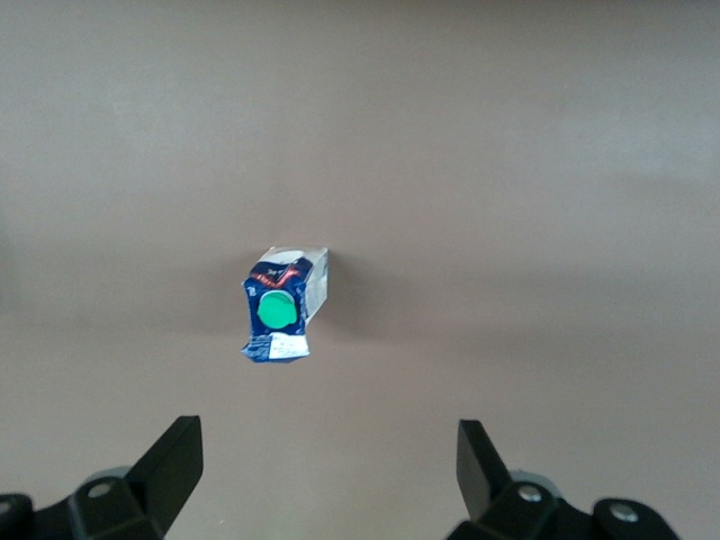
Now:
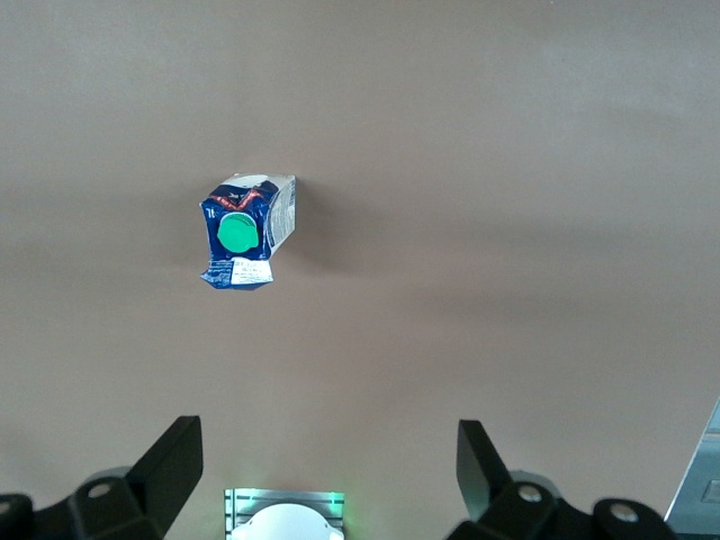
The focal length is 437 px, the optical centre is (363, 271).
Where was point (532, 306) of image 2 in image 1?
[564, 372]
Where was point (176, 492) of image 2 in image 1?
on the gripper
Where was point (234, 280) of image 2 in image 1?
[272, 354]
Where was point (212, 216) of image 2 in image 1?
[253, 294]
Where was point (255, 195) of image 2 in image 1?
[293, 273]
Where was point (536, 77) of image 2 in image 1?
[554, 152]
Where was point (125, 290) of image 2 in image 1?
[164, 358]
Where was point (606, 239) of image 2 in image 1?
[636, 303]
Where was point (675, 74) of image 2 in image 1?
[691, 146]
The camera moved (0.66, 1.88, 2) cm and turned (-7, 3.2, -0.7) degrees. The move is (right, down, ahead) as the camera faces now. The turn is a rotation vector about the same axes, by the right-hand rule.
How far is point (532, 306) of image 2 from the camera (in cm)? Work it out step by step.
Same point in image 1: (564, 372)
Lens distortion: small
Corrected for the turn = (564, 372) rotated by (7, -3.2, 0.7) degrees = (531, 318)
Parallax in y = 318 - 306 = 12 px
Pixels from centre = 318 - 271 = 47 px
Depth = (focal length * move down - pixels from centre * move ahead) / parallax = (437 * 1.88 - 47 * 2) / 12 = (821.56 - 94) / 12 = 727.56 / 12 = 60.6 cm
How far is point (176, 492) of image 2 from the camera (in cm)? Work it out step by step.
Same point in image 1: it moves with the camera, so can't triangulate
Depth by eye ≈ 12.9 cm
